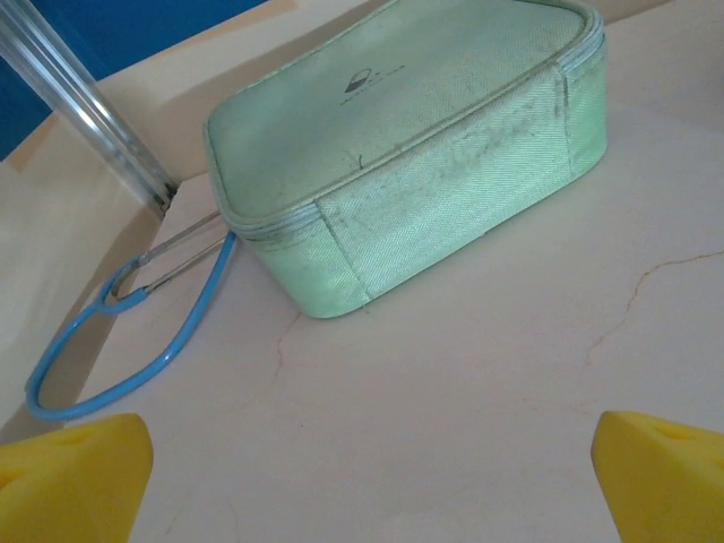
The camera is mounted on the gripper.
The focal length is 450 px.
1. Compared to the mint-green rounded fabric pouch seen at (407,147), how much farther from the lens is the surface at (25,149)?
19.4 cm, approximately.
